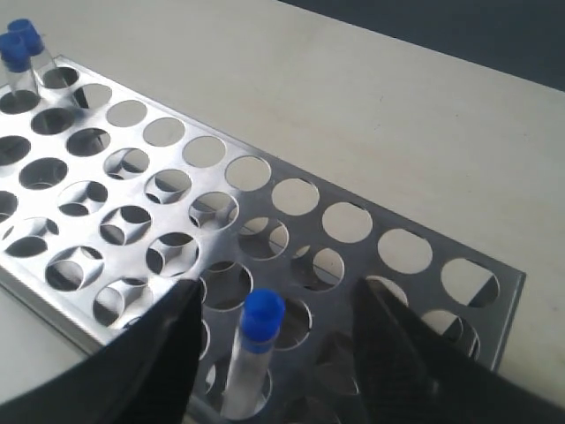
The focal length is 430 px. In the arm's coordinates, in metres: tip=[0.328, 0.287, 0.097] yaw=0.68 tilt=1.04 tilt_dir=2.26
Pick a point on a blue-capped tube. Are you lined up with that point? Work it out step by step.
Blue-capped tube: pixel (236, 395)
Where the gripper would land if it went straight down: (277, 355)
Gap right in the image: about -0.013 m
Gap up in the image: about -0.013 m
Image right, in the arm's axes = (cos(yaw), sin(yaw)) = (cos(0.68), sin(0.68)) = (0.778, 0.629)
Image up, in the arm's axes = (-sin(yaw), cos(yaw)) = (-0.629, 0.778)
Move = gap right * image right + gap up * image up = -0.013 * (0.778, 0.629) + (-0.013) * (-0.629, 0.778) = (-0.002, -0.018) m
New position = tip + move = (0.328, 0.287) + (-0.002, -0.018) = (0.326, 0.269) m
Length of the move = sqrt((-0.002)^2 + (-0.018)^2) = 0.018 m
Lined up (within 0.02 m)? 0.018 < 0.02, so yes
